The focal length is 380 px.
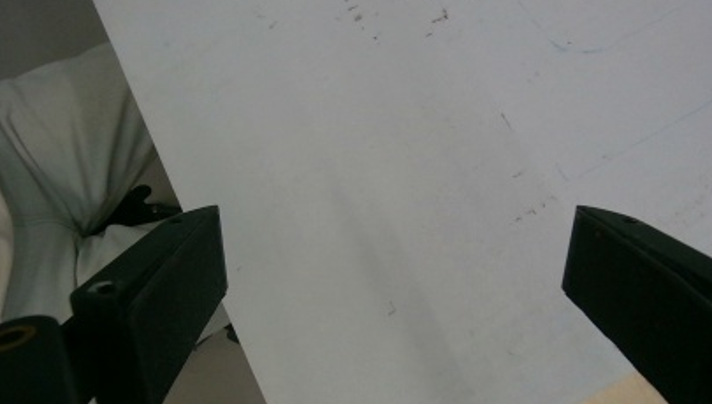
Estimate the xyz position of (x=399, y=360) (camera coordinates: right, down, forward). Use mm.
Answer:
(28, 103, 247)

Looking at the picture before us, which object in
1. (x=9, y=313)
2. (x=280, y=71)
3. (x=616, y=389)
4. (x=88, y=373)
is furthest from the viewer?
(x=9, y=313)

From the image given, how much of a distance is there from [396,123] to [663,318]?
0.226 metres

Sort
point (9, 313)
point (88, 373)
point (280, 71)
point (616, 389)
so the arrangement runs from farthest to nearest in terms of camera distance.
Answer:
point (9, 313) → point (280, 71) → point (616, 389) → point (88, 373)

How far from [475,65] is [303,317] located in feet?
0.722

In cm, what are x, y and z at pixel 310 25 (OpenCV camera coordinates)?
(-3.6, -13.9, 29.9)

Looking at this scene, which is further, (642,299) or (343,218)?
(343,218)

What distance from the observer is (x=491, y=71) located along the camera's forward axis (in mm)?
282

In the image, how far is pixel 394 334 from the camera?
0.822 ft

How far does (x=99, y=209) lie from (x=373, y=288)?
0.399 m

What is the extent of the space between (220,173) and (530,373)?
0.250 metres

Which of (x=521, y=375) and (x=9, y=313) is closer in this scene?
(x=521, y=375)

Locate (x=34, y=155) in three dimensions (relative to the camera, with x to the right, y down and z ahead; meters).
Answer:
(-0.354, -0.051, 0.419)

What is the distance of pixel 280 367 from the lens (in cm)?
25.1

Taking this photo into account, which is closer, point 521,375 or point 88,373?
point 88,373

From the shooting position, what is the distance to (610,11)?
0.286 meters

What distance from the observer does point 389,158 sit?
0.899 feet

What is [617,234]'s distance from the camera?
0.256 ft

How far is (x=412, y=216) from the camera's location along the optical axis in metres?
0.265

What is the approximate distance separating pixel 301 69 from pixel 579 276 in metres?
0.253

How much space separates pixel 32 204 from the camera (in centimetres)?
39.8

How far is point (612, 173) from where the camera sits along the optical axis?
262mm

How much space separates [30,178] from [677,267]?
1.752 ft
